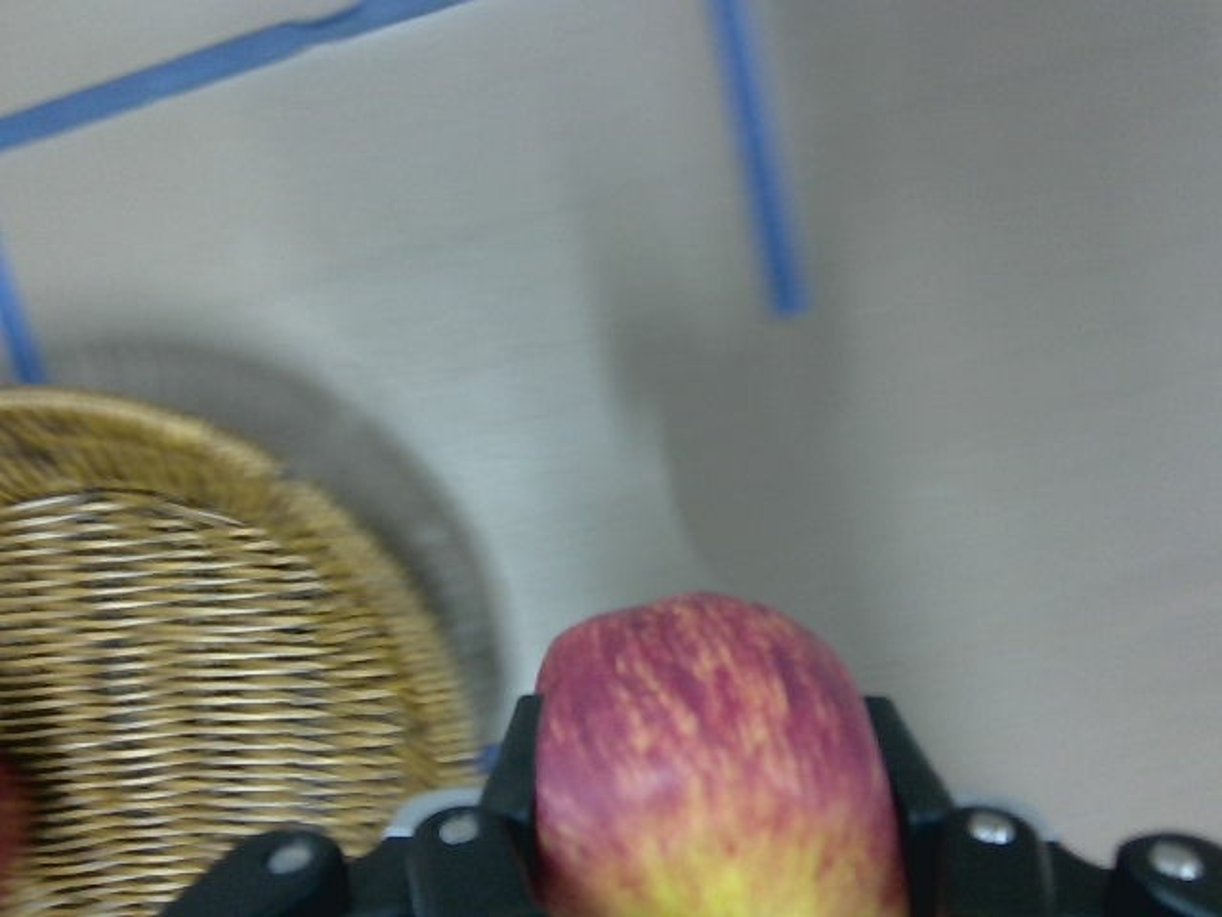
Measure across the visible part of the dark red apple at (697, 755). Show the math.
Actual size ≈ 4.7 cm
Opposite edges: (537, 755), (879, 755)
Size in the image = 879 − 537 = 342 px
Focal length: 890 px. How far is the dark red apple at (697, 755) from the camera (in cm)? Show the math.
Distance from the camera = focal length × actual size / size in the image = 890 × 4.7 / 342 = 12.2 cm
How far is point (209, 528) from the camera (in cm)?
29.2
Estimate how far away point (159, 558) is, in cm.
29.7
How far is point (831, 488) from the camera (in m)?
0.291
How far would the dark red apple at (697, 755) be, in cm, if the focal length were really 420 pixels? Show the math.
Distance from the camera = focal length × actual size / size in the image = 420 × 4.7 / 342 = 5.8 cm
